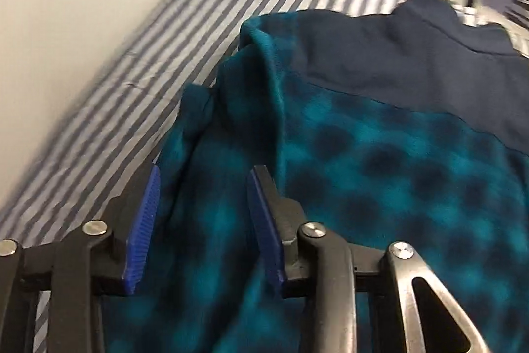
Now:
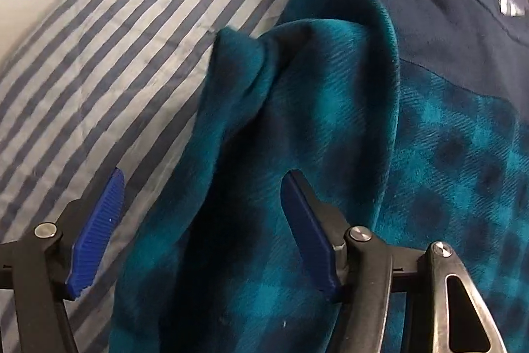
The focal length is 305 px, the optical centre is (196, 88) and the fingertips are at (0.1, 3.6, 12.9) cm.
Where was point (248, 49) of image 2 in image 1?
[200, 95]
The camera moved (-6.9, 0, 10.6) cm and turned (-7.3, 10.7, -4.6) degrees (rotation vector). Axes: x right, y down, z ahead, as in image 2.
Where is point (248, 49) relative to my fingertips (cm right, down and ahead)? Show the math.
Same point in image 1: (200, 95)
Lens distortion: small
Corrected for the turn = (200, 95) rotated by (7.3, -10.7, 4.6) degrees = (143, 54)
Parallax in x = 143 − 248 = -105 px
Pixels from centre = 143 − 196 = -53 px
Depth = (focal length × move right − pixels from centre × move ahead) / parallax = (305 × (-6.9) − (-53) × 10.6) / (-105) = (-2104.5 − (-561.8)) / (-105) = -1542.7 / (-105) = 14.7 cm
Right of the camera = (x − centre x) × depth / focal length = (248 − 196) × 14.7 / 305 = 2.5 cm
Down from the camera = (y − centre y) × depth / focal length = (49 − 88) × 14.7 / 305 = -1.9 cm
Offset = (right, down, depth) − fingertips = (2.5, -1.9, 14.7) − (0.1, 3.6, 12.9) = (2.4, -5.5, 1.8) cm
Would the fingertips close on that exact spot? no
